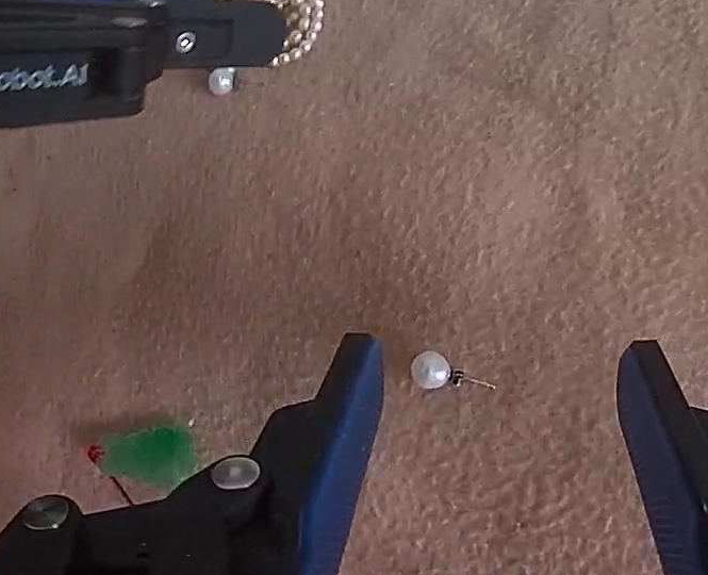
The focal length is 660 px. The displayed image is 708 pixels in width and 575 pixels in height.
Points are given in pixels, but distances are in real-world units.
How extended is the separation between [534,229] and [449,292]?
26mm

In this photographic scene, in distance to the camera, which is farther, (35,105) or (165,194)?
(165,194)

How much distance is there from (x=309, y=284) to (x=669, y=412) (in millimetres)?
102

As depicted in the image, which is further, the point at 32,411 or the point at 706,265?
the point at 32,411

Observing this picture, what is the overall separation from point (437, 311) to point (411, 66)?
75 millimetres

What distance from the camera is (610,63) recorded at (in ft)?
0.54

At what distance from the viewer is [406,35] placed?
189mm

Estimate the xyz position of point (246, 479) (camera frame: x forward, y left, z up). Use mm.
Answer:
(85, 15, -26)

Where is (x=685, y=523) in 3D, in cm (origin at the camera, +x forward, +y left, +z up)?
(7.3, -4.0, -3.2)

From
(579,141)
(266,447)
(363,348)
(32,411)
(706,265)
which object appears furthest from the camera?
(32,411)

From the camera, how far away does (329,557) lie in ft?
0.27

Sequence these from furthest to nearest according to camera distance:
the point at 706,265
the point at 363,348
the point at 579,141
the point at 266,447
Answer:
1. the point at 579,141
2. the point at 706,265
3. the point at 363,348
4. the point at 266,447

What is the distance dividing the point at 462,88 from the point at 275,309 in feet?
0.26

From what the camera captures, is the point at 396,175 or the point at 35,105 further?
the point at 396,175

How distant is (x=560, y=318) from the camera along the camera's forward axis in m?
0.15

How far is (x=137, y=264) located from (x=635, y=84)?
152 millimetres

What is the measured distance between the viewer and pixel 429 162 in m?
0.17

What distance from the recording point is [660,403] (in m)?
0.09

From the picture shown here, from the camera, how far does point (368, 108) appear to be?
183 millimetres

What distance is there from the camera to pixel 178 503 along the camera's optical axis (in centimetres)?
8.1

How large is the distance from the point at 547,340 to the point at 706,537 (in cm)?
8.2

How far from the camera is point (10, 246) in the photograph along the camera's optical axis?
21.1cm

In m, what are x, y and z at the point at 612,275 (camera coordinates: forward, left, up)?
(0.147, -0.061, 0.002)
